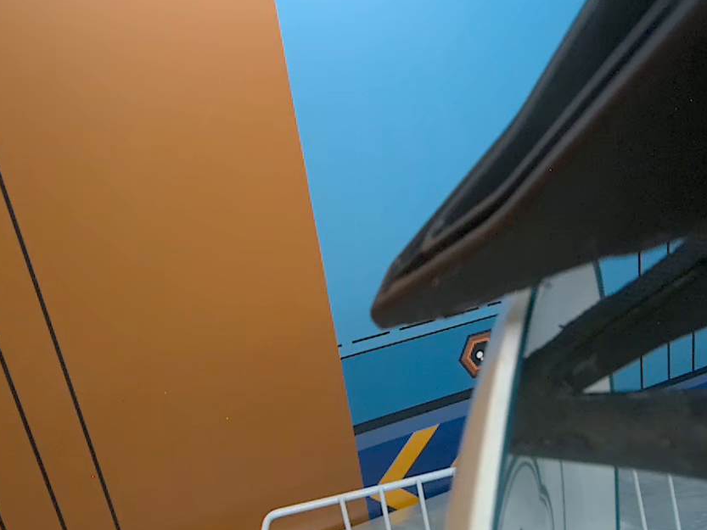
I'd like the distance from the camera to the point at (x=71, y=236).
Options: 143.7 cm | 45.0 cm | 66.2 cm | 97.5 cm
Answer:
45.0 cm
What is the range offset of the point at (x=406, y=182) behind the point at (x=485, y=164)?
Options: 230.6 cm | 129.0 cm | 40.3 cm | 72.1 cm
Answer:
40.3 cm
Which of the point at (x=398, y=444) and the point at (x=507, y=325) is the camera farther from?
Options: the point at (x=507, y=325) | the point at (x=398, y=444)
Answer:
the point at (x=398, y=444)
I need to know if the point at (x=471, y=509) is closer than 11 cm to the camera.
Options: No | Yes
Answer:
Yes
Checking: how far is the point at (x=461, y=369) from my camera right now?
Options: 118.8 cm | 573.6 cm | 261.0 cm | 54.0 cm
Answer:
54.0 cm
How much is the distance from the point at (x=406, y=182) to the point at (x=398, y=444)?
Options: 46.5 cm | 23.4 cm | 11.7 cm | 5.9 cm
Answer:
23.4 cm
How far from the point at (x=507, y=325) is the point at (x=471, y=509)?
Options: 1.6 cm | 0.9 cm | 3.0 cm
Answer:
3.0 cm
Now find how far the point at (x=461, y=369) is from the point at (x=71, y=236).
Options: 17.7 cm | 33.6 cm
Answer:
33.6 cm
